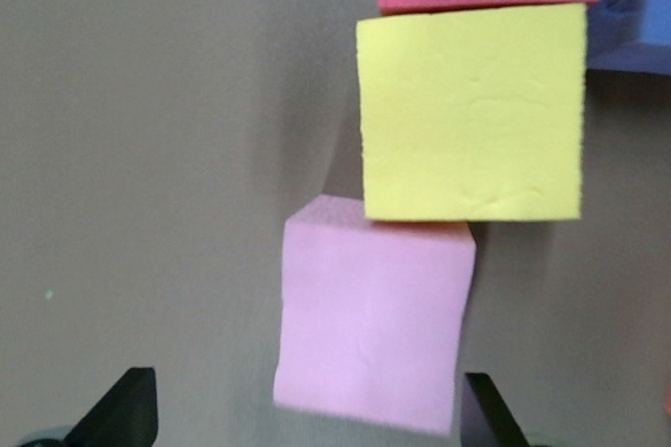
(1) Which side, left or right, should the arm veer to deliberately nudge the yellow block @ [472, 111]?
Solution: right
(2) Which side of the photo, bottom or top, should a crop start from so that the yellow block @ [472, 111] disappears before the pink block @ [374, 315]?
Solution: top
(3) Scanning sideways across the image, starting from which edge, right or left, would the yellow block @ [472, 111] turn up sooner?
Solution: right
